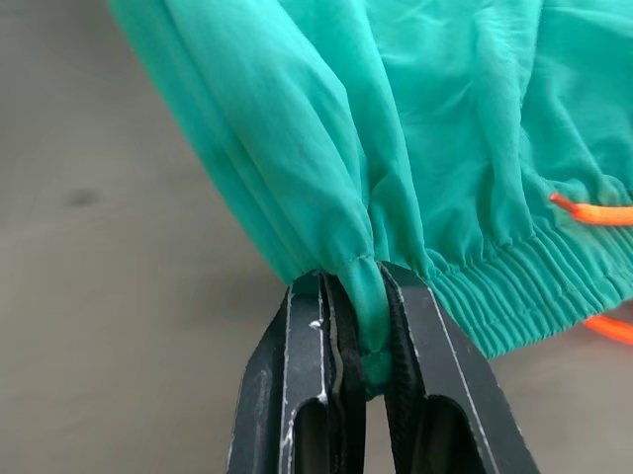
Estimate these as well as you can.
Is the distance from the camera to pixel [484, 168] greater than the distance to pixel [371, 346]? (Y/N)
=> Y.
What distance is pixel [559, 118] from the camera at? Answer in a sentence.
=> Relative to the camera, pixel [559, 118] sits at a depth of 12.1 cm.
What's the depth to pixel [227, 55]? Answer in a sentence.
=> From the lens, pixel [227, 55] is about 8.2 cm away.
If I'm looking through this camera, how far away is pixel [413, 345]? Answer in a sentence.
=> The camera sees pixel [413, 345] at a depth of 6.5 cm.
